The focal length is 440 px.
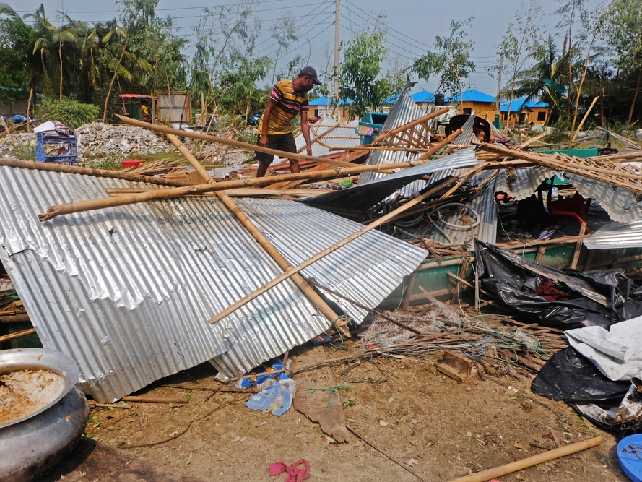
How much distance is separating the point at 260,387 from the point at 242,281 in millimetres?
988

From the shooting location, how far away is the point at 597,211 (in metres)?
7.36

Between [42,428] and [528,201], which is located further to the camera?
[528,201]

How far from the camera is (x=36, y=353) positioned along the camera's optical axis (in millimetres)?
2878

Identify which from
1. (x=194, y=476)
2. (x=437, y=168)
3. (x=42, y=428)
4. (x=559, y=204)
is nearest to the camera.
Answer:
(x=42, y=428)

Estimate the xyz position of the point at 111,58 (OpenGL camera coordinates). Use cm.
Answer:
(-1343, 1172, -2814)

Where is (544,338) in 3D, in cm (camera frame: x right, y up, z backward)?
(240, -105, -470)

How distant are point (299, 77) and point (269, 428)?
4.92 meters

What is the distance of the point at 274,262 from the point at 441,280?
2.22 meters

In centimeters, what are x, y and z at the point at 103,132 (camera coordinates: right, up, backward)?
(-977, 487, -1973)

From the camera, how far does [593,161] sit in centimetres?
605

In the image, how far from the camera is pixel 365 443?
3313 mm

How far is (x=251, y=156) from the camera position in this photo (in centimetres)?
1655

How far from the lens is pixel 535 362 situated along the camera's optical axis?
14.3 ft

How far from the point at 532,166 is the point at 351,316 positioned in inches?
138

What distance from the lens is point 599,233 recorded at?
601 cm

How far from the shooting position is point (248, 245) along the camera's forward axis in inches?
180

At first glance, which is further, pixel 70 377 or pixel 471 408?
pixel 471 408

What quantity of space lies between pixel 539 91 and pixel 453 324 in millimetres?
24787

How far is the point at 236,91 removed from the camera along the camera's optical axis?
21.3 meters

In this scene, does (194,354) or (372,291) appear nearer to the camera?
(194,354)

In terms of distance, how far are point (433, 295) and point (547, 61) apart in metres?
23.3

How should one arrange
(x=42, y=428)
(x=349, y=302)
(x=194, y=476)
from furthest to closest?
(x=349, y=302) > (x=194, y=476) > (x=42, y=428)
